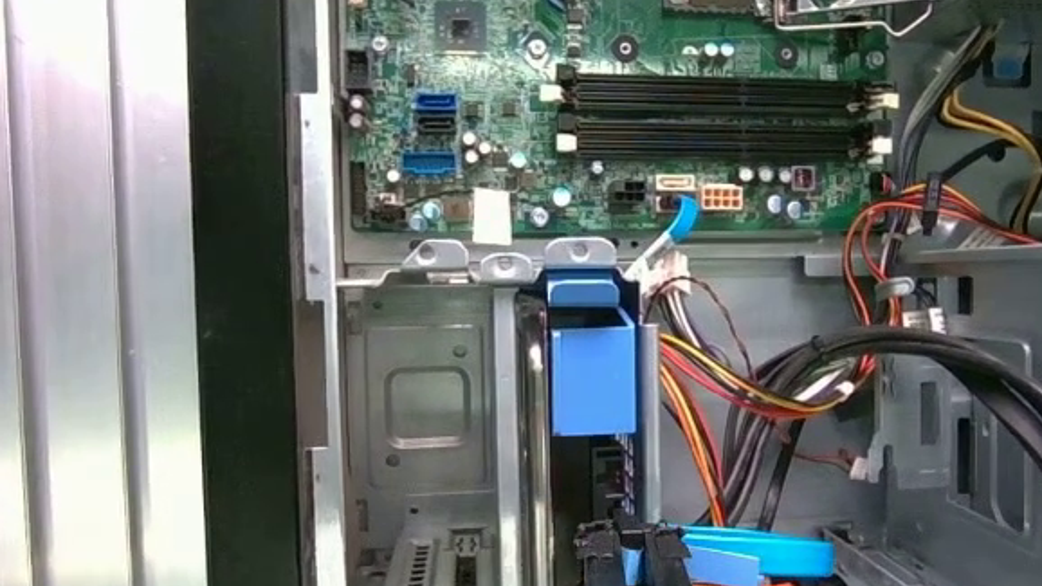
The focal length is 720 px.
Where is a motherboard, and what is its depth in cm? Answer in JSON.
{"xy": [563, 47], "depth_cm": 31.1}
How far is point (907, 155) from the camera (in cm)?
32.7
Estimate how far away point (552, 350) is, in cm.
17.2
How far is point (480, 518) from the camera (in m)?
0.323
